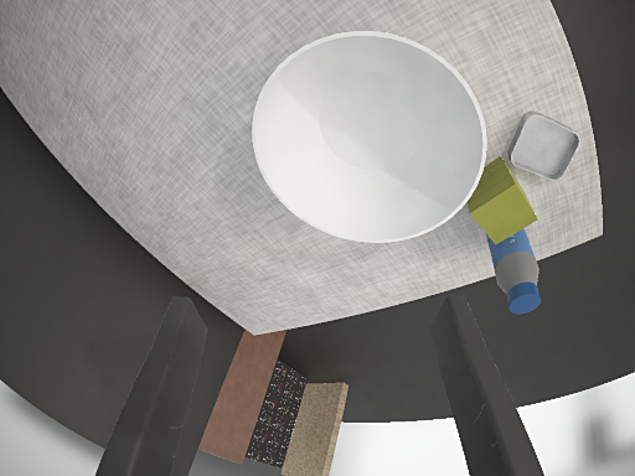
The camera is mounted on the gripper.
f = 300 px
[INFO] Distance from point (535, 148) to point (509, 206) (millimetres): 68
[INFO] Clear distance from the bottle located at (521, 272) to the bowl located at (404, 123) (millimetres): 72
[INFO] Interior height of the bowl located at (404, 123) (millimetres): 59
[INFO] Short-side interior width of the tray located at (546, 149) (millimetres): 52
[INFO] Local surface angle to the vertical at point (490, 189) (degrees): 0
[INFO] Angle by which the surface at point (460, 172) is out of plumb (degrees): 22
